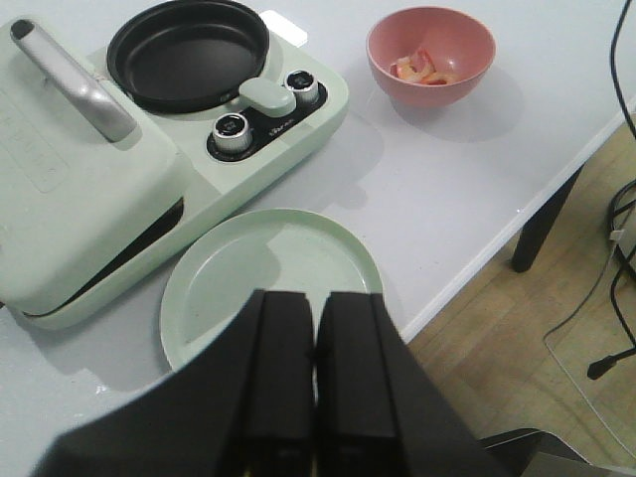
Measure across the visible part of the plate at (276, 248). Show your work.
Physical size ~ 17.6 cm
Edges: (161, 305), (364, 248)
Size in pixels = sqrt((364 - 161)**2 + (305 - 248)**2) = 211 px
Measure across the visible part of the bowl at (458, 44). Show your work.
Physical size ~ 12.8 cm
Edges: (368, 56), (494, 56)
Size in pixels = 494 - 368 = 126 px
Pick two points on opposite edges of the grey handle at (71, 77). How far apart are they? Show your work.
Physical size ~ 2.3 cm
Edges: (59, 90), (82, 67)
Size in pixels = sqrt((82 - 59)**2 + (90 - 67)**2) = 33 px
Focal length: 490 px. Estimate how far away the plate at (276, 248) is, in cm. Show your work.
Distance = focal length * physical size / size in pixels = 490 * 17.6 / 211 = 40.9 cm
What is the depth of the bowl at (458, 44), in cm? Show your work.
Distance = focal length * physical size / size in pixels = 490 * 12.8 / 126 = 49.8 cm
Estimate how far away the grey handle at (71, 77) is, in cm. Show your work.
Distance = focal length * physical size / size in pixels = 490 * 2.3 / 33 = 34.2 cm
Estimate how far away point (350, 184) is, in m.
0.490
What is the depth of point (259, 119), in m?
0.457
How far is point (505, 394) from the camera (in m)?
1.129
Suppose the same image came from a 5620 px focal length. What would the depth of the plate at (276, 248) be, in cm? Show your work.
Distance = focal length * physical size / size in pixels = 5620 * 17.6 / 211 = 468.8 cm
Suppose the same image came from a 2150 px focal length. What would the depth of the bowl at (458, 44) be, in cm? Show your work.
Distance = focal length * physical size / size in pixels = 2150 * 12.8 / 126 = 218.4 cm
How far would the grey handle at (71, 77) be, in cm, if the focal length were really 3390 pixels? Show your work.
Distance = focal length * physical size / size in pixels = 3390 * 2.3 / 33 = 236.3 cm
